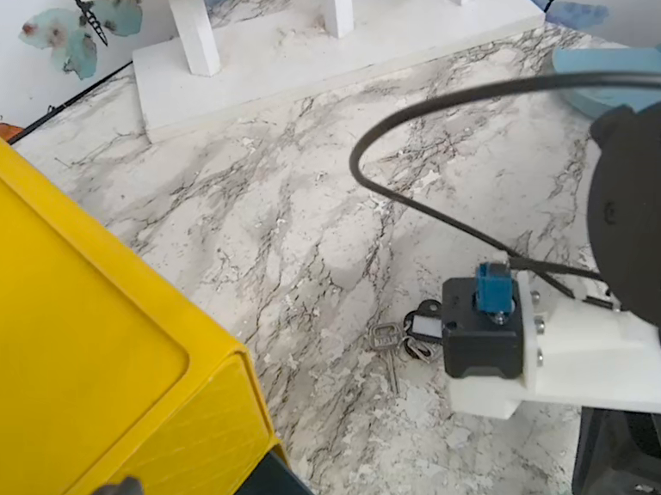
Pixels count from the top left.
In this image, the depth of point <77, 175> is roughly 57cm.
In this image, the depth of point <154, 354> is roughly 19cm.
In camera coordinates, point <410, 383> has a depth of 42cm.
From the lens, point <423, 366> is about 42cm away.
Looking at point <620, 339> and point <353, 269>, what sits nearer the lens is point <620, 339>.
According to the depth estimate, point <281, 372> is 43cm from the camera.
